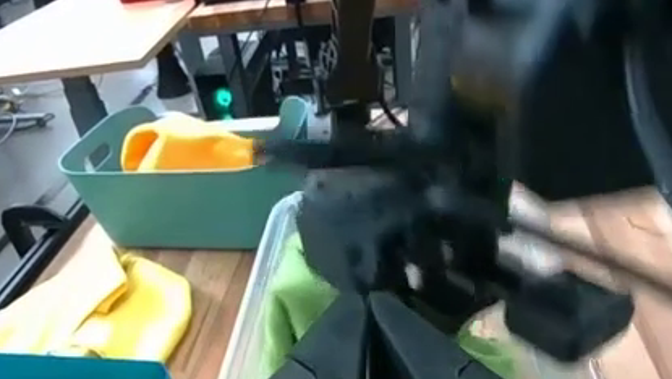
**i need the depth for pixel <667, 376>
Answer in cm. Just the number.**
41.1

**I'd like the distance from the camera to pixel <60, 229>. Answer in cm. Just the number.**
66.9

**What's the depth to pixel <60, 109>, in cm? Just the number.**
374.1

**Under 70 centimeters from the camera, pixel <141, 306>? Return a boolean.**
true

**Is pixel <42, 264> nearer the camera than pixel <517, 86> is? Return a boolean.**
false

